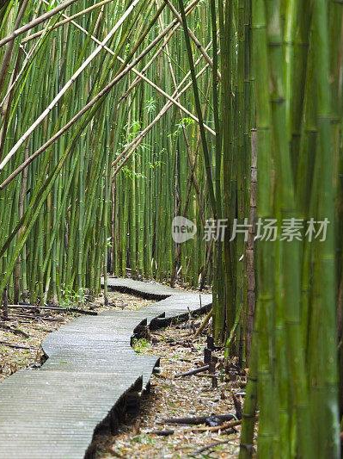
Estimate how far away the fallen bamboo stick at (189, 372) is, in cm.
1973.4
